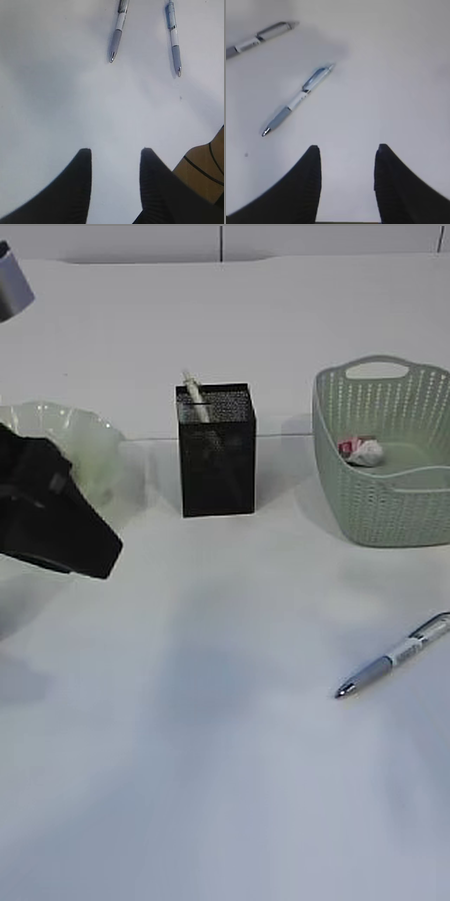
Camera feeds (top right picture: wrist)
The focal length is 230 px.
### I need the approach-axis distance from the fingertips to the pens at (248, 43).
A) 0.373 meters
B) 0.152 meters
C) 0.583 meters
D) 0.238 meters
D

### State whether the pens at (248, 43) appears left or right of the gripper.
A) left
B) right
A

